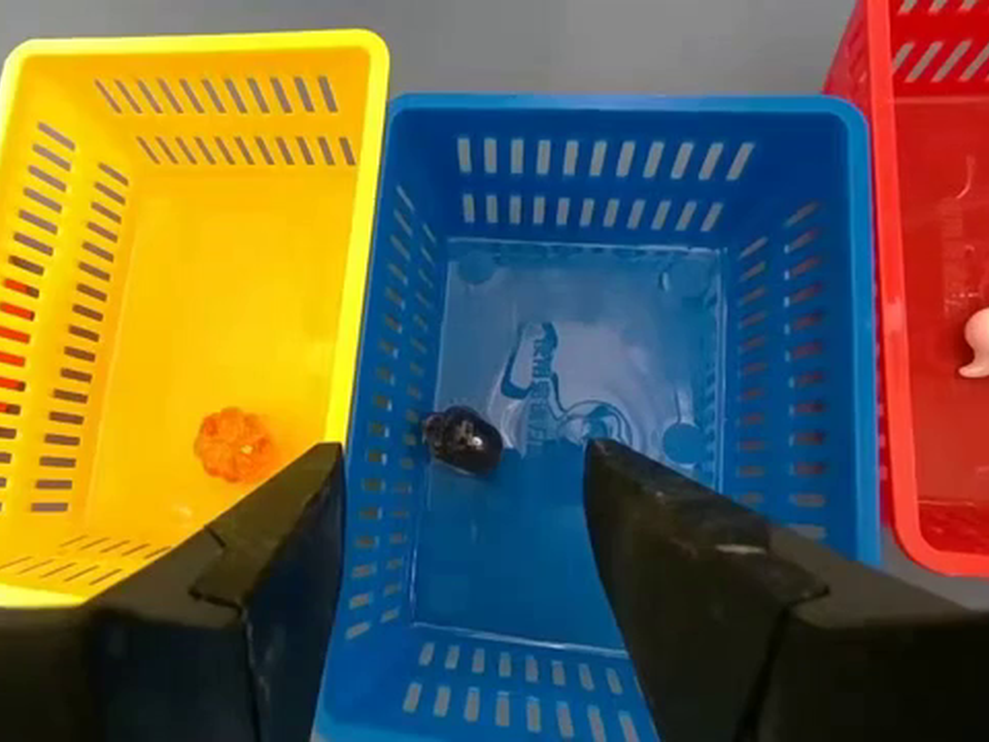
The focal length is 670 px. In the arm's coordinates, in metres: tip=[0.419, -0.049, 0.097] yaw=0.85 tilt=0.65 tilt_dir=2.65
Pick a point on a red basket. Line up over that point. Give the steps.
Red basket: at (948, 62)
Going straight down, the gripper lands at: (485, 519)
Gap right in the picture ≈ 0.134 m
Gap up in the picture ≈ 0.125 m
Picture right, in the arm's axes = (cos(yaw), sin(yaw)) = (cos(0.85), sin(0.85)) = (0.660, 0.751)
Picture up, in the arm's axes = (-sin(yaw), cos(yaw)) = (-0.751, 0.660)
Move = gap right × picture right + gap up × picture up = 0.134 × (0.660, 0.751) + 0.125 × (-0.751, 0.660) = (-0.005, 0.183) m
Target = tip + move = (0.419, -0.049) + (-0.005, 0.183) = (0.414, 0.134) m
Length of the move = √((-0.005)² + 0.183²) = 0.183 m
Lined up already (within 0.02 m)? 0.183 ≥ 0.02, so no
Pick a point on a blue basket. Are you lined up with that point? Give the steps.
Blue basket: at (623, 258)
Going straight down, the gripper lands at: (485, 519)
Gap right in the picture ≈ 0.044 m
Gap up in the picture ≈ 0.079 m
Picture right, in the arm's axes = (cos(yaw), sin(yaw)) = (cos(0.85), sin(0.85)) = (0.660, 0.751)
Picture up, in the arm's axes = (-sin(yaw), cos(yaw)) = (-0.751, 0.660)
Move = gap right × picture right + gap up × picture up = 0.044 × (0.660, 0.751) + 0.079 × (-0.751, 0.660) = (-0.030, 0.085) m
Target = tip + move = (0.419, -0.049) + (-0.030, 0.085) = (0.389, 0.036) m
Length of the move = √((-0.030)² + 0.085²) = 0.090 m
Lined up (within 0.02 m)? 0.090 ≥ 0.02, so no
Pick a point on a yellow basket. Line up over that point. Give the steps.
Yellow basket: at (157, 299)
Going straight down, the gripper lands at: (485, 519)
Gap right in the picture ≈ -0.111 m
Gap up in the picture ≈ 0.074 m
Picture right, in the arm's axes = (cos(yaw), sin(yaw)) = (cos(0.85), sin(0.85)) = (0.660, 0.751)
Picture up, in the arm's axes = (-sin(yaw), cos(yaw)) = (-0.751, 0.660)
Move = gap right × picture right + gap up × picture up = -0.111 × (0.660, 0.751) + 0.074 × (-0.751, 0.660) = (-0.129, -0.035) m
Target = tip + move = (0.419, -0.049) + (-0.129, -0.035) = (0.290, -0.084) m
Length of the move = √((-0.129)² + (-0.035)²) = 0.134 m
Lined up already (within 0.02 m)? 0.134 ≥ 0.02, so no
